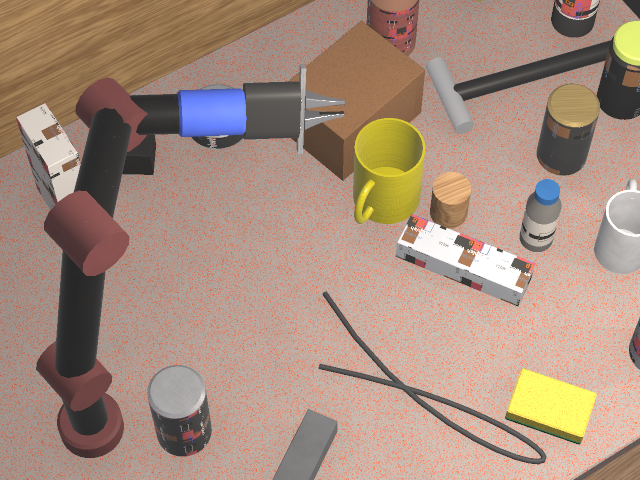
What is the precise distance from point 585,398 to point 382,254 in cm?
31.8

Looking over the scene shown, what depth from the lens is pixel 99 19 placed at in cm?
220.8

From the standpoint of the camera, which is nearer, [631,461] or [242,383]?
[242,383]

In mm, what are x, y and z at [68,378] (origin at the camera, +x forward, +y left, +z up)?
(1707, 273, -151)

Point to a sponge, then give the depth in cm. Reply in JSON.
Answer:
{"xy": [550, 406], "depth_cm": 186.4}

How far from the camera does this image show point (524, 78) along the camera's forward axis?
82.99 inches

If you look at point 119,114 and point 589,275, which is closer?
point 119,114

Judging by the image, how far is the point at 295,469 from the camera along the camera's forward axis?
1815 mm

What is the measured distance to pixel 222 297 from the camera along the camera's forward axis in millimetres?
1966

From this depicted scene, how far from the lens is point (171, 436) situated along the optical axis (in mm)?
1805

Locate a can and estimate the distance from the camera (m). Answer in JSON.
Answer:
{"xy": [567, 129], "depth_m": 1.958}

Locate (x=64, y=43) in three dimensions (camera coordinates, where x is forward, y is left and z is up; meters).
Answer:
(2.205, 0.359, 0.276)

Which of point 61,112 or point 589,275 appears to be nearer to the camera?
point 589,275

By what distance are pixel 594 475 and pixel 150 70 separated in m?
1.080

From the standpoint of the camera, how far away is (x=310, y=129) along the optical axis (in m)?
2.019

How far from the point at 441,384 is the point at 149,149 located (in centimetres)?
48.2

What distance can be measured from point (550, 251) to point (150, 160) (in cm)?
52.6

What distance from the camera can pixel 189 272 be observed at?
1983 millimetres

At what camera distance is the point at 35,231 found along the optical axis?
201.3 centimetres
